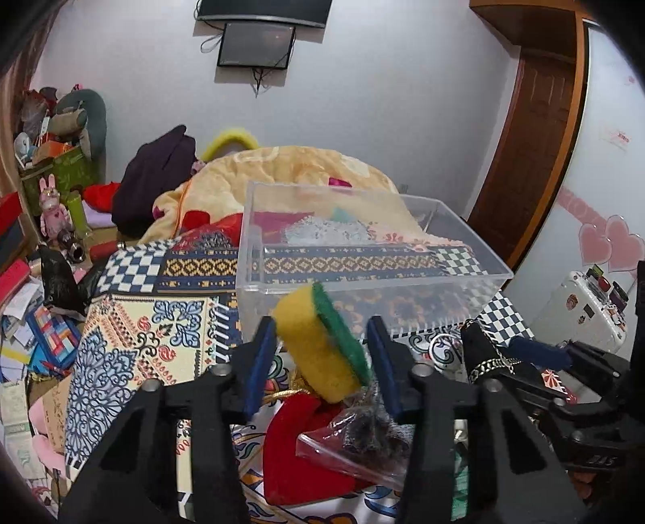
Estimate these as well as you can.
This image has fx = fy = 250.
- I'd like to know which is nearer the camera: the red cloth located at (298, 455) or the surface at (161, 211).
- the red cloth located at (298, 455)
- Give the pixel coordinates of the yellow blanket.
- (281, 173)
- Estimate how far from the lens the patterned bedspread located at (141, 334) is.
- 166 mm
